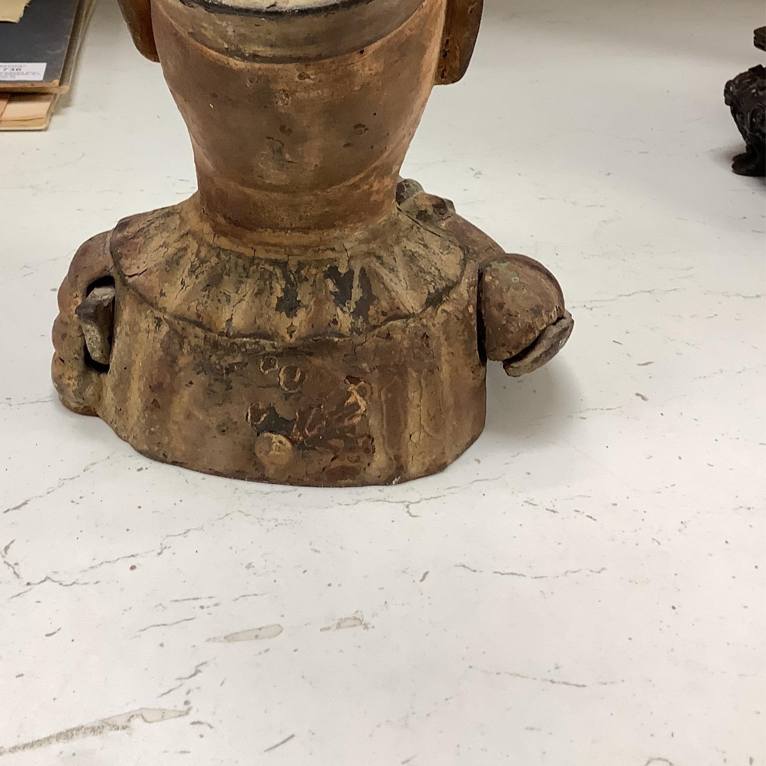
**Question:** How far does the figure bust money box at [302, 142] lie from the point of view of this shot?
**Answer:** ~48.4cm

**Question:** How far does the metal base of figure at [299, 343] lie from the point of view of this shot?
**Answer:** ~50.6cm

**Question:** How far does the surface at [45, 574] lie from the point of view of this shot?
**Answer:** ~49.7cm

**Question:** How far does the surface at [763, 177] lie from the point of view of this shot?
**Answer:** ~72.5cm

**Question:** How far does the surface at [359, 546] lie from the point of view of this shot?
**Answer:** ~50.5cm

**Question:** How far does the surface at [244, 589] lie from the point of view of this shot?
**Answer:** ~49.2cm

